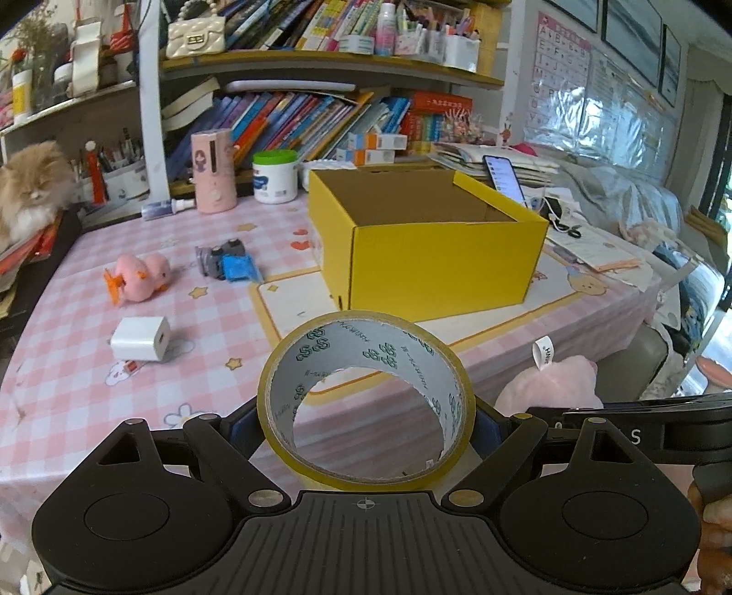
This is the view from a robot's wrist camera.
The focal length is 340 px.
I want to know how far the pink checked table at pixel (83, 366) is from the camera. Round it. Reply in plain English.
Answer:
Approximately 27 cm.
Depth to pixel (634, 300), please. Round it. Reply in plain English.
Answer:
Close to 50 cm.
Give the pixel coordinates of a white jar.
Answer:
(275, 176)
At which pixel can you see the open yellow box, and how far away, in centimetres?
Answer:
(430, 247), 31 cm
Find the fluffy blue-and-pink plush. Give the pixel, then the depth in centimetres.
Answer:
I can't see the fluffy blue-and-pink plush here.
